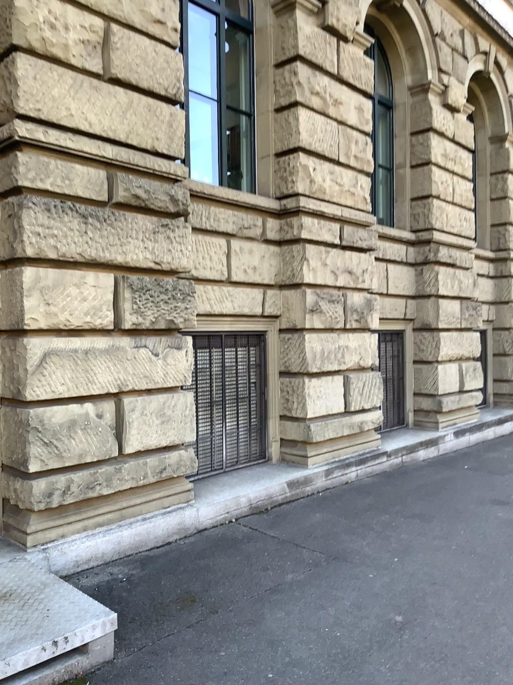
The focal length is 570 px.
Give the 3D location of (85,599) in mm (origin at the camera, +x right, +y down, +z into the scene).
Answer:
(-933, 1450, 3109)

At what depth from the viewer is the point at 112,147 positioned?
15.0 feet

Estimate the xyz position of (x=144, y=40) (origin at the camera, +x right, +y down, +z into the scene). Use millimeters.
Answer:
(-953, -2524, 4852)

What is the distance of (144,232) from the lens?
187 inches

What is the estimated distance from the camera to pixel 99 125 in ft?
14.7

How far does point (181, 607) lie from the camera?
3490 millimetres

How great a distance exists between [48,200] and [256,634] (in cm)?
323

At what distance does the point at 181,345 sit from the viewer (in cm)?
499

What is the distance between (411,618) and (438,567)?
2.58ft

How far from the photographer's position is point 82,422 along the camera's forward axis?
4.31 meters

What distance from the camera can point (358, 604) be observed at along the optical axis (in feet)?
11.6

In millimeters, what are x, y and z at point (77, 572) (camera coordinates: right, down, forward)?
(-1248, 1665, 3971)

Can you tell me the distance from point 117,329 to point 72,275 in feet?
1.81

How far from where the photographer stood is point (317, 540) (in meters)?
4.56

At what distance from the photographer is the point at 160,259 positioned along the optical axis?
487cm

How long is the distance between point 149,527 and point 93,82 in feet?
11.7

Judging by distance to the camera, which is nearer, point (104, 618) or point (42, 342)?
point (104, 618)

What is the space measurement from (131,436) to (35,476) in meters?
0.83

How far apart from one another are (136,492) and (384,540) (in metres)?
2.04
